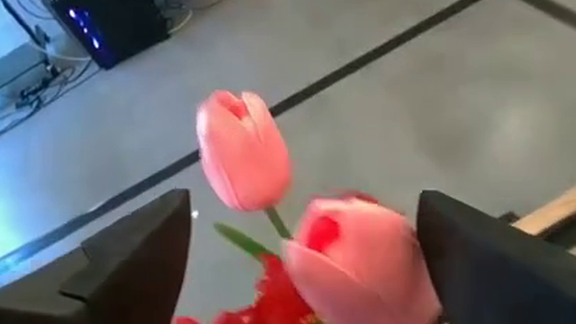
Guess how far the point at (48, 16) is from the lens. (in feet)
9.8
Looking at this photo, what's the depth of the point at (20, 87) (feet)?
9.0
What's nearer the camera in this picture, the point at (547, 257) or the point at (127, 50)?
point at (547, 257)
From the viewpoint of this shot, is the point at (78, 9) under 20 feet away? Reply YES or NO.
YES.
